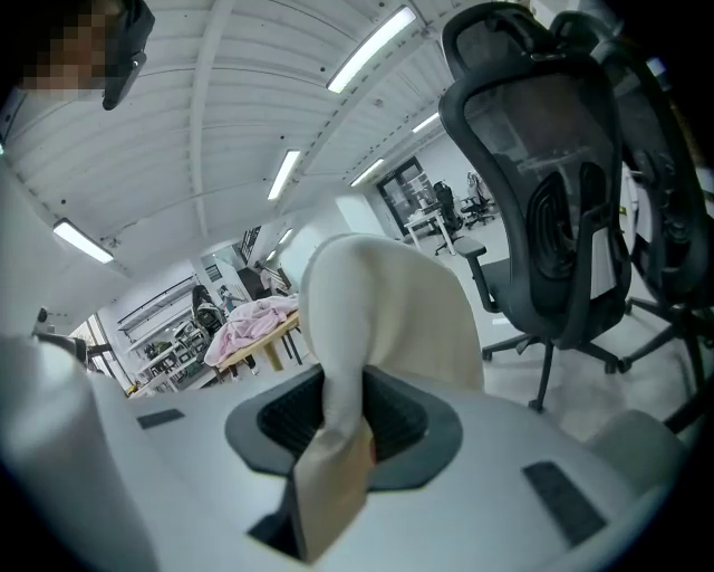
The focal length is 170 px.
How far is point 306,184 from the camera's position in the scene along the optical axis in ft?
12.319

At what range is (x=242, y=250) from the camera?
5.000 m

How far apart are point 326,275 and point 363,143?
14.749ft

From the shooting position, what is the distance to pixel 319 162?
3.161 metres

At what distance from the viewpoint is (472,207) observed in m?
2.947

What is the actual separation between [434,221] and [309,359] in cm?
288.2

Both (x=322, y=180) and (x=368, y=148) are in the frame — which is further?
(x=322, y=180)

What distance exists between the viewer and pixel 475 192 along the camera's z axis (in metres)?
2.719

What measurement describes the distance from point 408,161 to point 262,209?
14.673 feet

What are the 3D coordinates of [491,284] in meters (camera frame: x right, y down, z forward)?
(0.548, -0.011, 0.528)

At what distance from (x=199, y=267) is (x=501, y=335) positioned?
15.597 feet

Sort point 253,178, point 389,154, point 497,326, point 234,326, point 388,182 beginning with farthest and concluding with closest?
point 388,182
point 389,154
point 253,178
point 497,326
point 234,326

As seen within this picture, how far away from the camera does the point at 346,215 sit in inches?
178.99

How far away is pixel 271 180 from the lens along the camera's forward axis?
2880mm

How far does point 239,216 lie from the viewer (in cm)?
338.9

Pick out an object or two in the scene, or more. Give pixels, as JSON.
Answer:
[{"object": "cream cushion", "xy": [392, 313]}, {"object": "black chair", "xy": [534, 225]}]

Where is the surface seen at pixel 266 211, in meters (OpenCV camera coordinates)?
(-2.150, -1.995, 3.992)

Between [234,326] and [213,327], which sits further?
[213,327]
